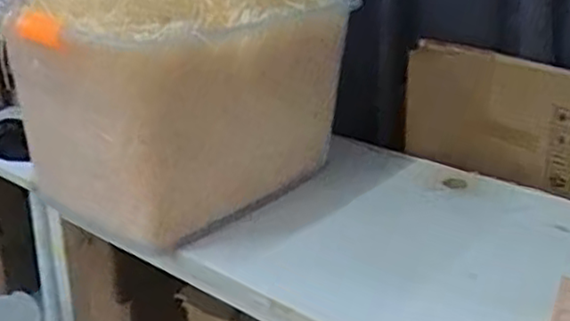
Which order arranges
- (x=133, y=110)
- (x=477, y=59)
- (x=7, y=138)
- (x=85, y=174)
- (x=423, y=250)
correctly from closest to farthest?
1. (x=133, y=110)
2. (x=85, y=174)
3. (x=423, y=250)
4. (x=477, y=59)
5. (x=7, y=138)

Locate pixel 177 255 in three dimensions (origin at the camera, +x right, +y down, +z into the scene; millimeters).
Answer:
(-204, 180, 1305)

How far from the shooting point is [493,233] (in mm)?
1592

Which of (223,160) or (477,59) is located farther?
(477,59)

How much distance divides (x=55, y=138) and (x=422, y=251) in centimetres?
80.1

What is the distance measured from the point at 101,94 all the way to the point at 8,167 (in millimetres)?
620

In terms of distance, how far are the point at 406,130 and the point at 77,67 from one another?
1087 millimetres

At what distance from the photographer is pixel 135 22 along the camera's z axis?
1.184 m

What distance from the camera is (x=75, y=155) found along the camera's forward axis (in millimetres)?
1338

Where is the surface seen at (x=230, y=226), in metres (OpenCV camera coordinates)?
(-0.112, 0.134, 1.398)

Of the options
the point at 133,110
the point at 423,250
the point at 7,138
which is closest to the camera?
the point at 133,110

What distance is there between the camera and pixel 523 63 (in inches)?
60.88

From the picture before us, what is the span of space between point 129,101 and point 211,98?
0.160 metres

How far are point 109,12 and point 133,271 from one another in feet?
3.828

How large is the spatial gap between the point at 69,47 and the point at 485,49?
0.984m

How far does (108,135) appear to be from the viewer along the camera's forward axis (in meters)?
1.258

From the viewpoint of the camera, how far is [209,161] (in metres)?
1.405

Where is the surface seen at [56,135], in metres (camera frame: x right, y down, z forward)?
(-0.456, -0.049, 1.372)

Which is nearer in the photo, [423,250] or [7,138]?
[423,250]

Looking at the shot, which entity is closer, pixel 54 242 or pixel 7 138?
pixel 54 242

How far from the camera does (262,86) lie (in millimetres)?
1404

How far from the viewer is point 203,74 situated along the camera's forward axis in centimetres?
119.5

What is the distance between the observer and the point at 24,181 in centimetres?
169.2
